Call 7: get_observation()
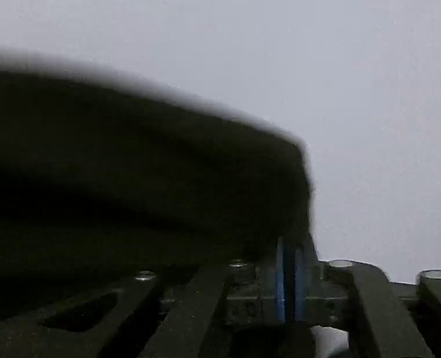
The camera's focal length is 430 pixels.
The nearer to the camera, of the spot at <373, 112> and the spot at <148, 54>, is the spot at <148, 54>.
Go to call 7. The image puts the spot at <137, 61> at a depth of 22.2cm.
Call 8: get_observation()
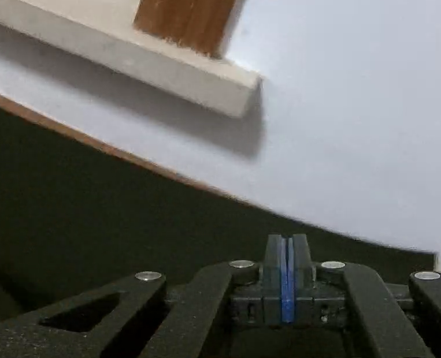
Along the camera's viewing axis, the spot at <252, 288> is 9.9cm out.
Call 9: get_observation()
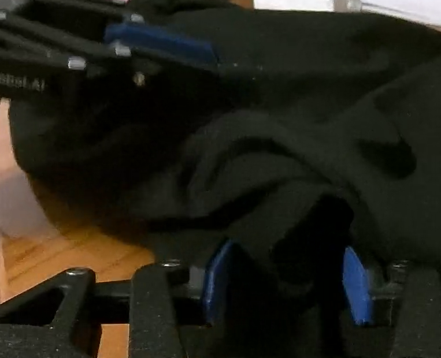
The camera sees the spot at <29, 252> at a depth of 23.5cm.
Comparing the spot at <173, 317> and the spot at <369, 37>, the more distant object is the spot at <369, 37>.
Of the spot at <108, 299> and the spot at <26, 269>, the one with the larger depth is the spot at <26, 269>.
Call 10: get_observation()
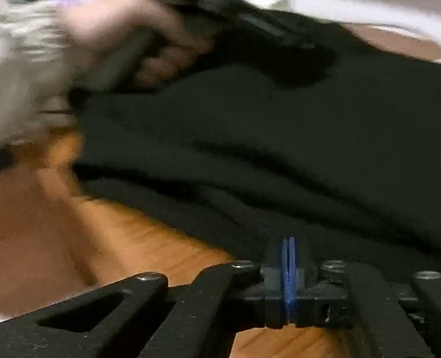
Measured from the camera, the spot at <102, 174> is 29.7cm away.
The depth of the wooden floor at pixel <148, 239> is 25.1cm.
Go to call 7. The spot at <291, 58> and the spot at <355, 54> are 4.5cm apart.
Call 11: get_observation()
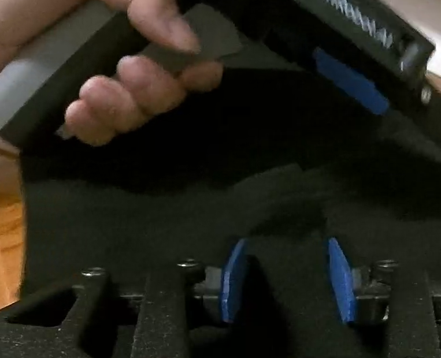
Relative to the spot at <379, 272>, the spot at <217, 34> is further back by 9.4cm.
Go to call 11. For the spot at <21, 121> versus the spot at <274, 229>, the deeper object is the spot at <21, 121>.
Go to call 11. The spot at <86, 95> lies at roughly 18.4cm from the camera.
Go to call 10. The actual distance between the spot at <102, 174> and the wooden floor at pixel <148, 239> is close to 7.2cm.
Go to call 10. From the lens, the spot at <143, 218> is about 26.8cm away.
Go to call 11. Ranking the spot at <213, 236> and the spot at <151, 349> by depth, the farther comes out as the spot at <213, 236>.
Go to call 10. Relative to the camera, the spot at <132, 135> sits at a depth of 32.9cm.
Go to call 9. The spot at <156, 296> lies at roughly 8.6cm from the camera.
